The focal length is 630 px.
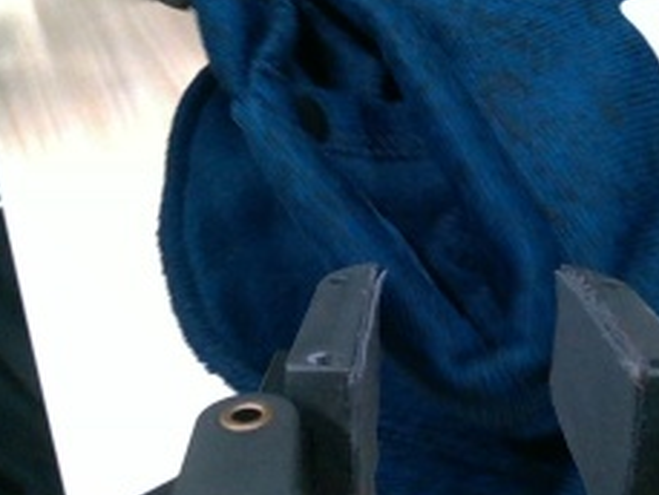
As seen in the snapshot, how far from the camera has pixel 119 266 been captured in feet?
0.750

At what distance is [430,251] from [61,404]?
12.9 cm

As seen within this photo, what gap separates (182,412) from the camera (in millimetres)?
187

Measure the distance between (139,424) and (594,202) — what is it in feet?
0.460

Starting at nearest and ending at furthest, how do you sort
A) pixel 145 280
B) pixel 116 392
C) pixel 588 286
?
pixel 588 286 < pixel 116 392 < pixel 145 280

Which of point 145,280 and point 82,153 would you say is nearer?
point 145,280

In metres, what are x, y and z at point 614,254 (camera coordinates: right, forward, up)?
(0.060, 0.125, -0.001)

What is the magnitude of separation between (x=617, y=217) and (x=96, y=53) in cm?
26.9

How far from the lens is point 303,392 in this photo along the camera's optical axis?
72mm

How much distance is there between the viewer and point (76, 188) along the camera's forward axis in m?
0.259

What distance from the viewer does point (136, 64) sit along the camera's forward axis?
0.303 m

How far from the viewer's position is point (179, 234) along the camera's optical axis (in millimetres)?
199

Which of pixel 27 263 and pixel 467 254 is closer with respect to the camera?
pixel 467 254

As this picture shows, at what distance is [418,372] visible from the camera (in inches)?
4.64

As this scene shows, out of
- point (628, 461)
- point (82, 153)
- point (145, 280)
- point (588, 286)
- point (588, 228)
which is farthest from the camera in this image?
point (82, 153)

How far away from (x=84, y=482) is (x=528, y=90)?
0.159 m

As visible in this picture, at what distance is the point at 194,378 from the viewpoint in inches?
7.64

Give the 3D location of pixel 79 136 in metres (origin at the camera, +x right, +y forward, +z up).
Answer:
(-0.104, 0.278, 0.046)

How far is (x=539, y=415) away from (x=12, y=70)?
0.999ft

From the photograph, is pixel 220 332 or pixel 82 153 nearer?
pixel 220 332

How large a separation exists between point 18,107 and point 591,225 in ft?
0.876

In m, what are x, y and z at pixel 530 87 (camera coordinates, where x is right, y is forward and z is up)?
(0.050, 0.150, 0.039)

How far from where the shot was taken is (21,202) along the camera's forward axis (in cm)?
26.0
